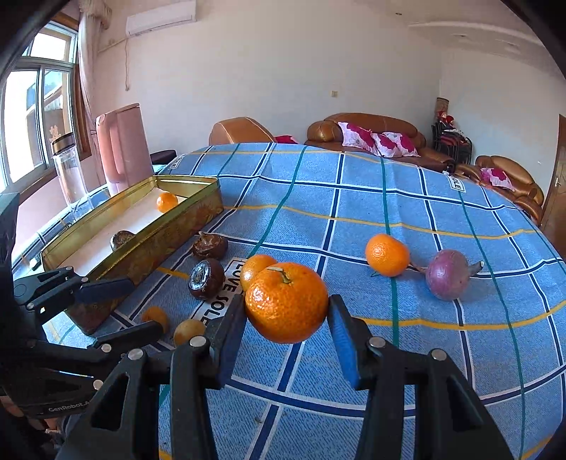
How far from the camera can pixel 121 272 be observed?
18.0cm

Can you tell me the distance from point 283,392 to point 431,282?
16.2 cm

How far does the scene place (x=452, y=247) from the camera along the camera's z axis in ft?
0.76

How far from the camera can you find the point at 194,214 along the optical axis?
0.27 m

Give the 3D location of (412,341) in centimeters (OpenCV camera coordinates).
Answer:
(10.3, 8.0, 14.2)

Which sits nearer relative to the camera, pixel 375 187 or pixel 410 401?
pixel 410 401

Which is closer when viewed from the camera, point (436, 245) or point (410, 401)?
point (410, 401)

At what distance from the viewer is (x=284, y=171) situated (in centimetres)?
37.8

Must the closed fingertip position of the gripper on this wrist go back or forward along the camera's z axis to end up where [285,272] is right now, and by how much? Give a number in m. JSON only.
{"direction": "back", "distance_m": 0.019}

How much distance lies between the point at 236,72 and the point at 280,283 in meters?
2.63

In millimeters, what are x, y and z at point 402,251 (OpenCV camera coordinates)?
(112, 8, 187)

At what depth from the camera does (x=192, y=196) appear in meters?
0.26

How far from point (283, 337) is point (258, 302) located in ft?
0.07

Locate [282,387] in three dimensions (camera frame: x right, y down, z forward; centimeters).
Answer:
(-0.2, 9.7, 12.4)

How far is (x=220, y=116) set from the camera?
81.49 inches

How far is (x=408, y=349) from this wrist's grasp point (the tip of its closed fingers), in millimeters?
107

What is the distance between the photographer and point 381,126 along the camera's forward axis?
7.959 feet

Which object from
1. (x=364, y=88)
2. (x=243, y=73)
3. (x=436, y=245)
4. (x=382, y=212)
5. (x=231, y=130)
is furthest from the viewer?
(x=364, y=88)

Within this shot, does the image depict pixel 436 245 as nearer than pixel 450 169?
Yes

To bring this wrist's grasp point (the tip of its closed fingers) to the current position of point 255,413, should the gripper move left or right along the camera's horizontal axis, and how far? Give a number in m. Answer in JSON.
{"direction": "left", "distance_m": 0.020}

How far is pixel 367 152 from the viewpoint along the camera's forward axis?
6.689ft

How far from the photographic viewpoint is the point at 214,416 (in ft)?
0.34

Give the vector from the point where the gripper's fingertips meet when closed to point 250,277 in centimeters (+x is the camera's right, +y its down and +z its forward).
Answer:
(-3.0, -0.8, 4.9)

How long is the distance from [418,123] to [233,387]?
13.997 ft

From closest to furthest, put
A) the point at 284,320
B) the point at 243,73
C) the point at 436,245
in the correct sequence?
the point at 284,320, the point at 436,245, the point at 243,73

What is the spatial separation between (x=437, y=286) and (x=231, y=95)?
258.5 cm

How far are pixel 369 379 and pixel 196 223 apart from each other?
0.913 ft
